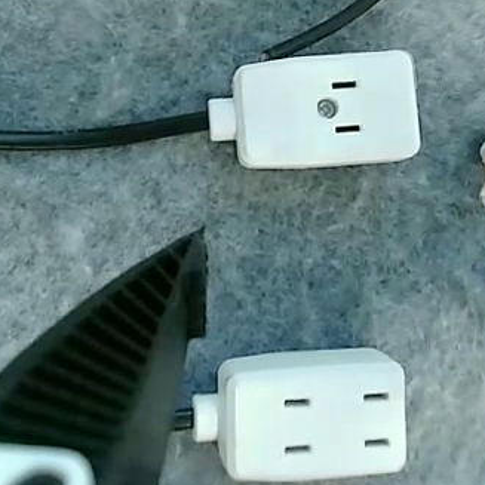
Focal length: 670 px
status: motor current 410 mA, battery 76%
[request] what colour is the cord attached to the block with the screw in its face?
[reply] black
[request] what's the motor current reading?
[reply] the motor current is 410 mA.
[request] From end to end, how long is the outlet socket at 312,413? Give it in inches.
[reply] At its longest, the outlet socket at 312,413 measures roughly 2.2 inches.
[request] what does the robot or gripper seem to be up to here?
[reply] it looks like it's reaching toward the white outlet blocks, maybe to handle one of them.
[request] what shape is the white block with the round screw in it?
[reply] it's a rectangle with rounded corners.
